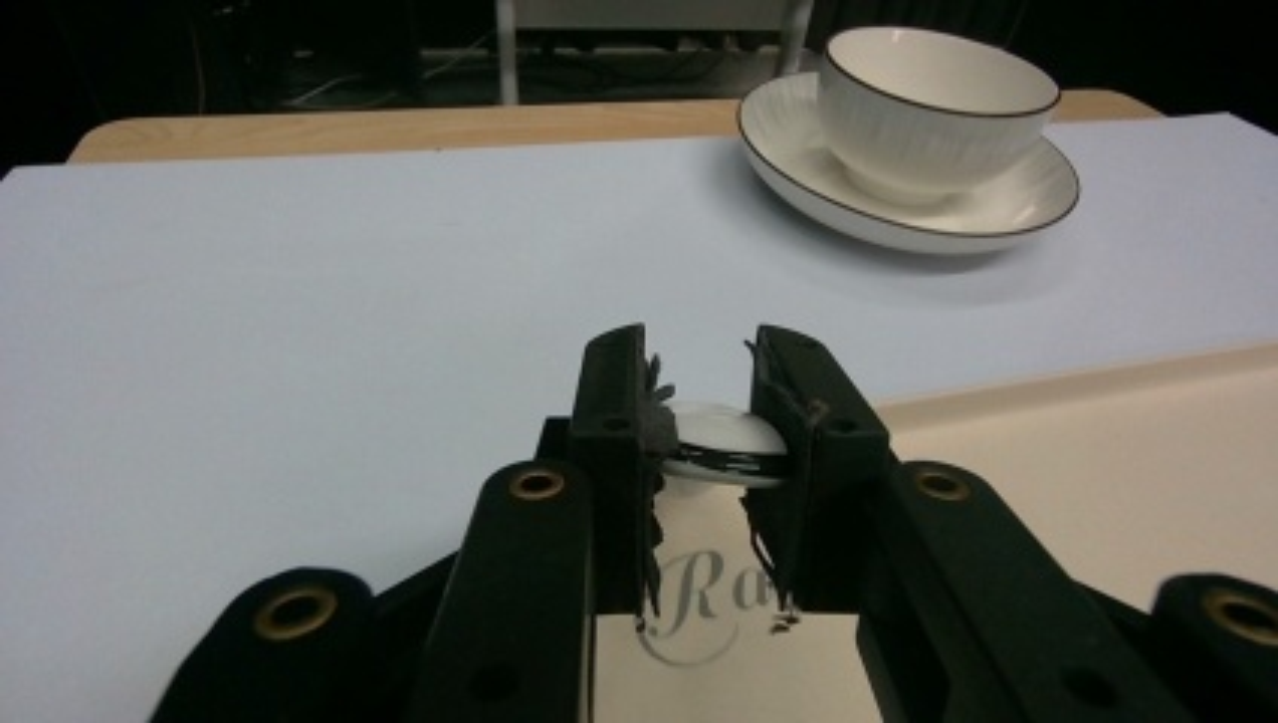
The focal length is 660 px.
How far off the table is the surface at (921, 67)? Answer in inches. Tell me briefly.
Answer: Its height is 2.2 in.
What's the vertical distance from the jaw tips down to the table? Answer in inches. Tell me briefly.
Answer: The tips are 3.9 in up.
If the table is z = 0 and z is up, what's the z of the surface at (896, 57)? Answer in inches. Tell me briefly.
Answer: Its height is 2.4 in.
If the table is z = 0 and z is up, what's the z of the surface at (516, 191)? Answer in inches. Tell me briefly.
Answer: It's 0.0 in up.
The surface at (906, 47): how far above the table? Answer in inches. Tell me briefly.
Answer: Its height is 2.6 in.
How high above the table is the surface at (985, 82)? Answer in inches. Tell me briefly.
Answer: Its height is 2.3 in.
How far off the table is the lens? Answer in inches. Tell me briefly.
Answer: The camera is at 7.2 in.
